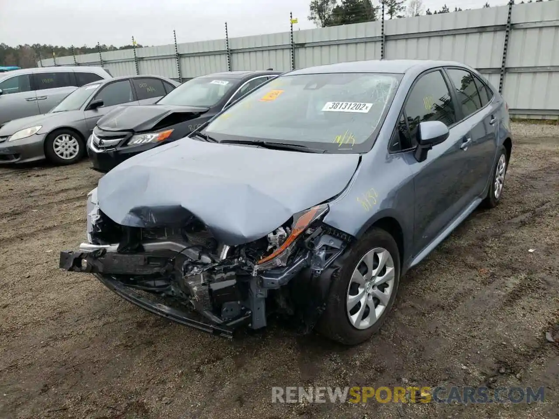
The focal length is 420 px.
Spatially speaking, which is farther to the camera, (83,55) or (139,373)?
(83,55)

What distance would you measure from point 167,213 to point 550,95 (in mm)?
11076

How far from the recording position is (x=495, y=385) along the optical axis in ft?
7.43

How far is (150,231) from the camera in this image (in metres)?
2.64

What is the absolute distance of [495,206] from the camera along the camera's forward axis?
4.88 m

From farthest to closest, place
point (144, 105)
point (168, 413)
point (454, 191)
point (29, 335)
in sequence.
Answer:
point (144, 105), point (454, 191), point (29, 335), point (168, 413)

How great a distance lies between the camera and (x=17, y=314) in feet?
10.2

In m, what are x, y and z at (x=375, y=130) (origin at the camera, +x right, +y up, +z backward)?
(0.64, 0.52, -2.76)

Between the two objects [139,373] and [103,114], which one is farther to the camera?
[103,114]

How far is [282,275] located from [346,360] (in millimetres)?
799

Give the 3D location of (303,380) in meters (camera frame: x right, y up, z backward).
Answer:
(0.14, -0.97, -2.35)

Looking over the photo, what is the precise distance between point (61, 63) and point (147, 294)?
93.4ft

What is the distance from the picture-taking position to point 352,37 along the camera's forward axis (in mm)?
12414

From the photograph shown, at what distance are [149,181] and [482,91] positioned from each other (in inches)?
141

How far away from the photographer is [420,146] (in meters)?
2.84

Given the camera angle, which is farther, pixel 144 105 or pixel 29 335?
pixel 144 105

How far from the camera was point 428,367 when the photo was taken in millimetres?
2414

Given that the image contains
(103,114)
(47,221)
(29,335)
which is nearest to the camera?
(29,335)

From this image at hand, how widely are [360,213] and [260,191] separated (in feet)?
1.89

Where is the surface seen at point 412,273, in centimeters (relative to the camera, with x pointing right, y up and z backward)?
(113, -54, -351)

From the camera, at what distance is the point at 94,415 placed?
2166 millimetres

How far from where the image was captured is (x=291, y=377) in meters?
2.38

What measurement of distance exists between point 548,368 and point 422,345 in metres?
0.68
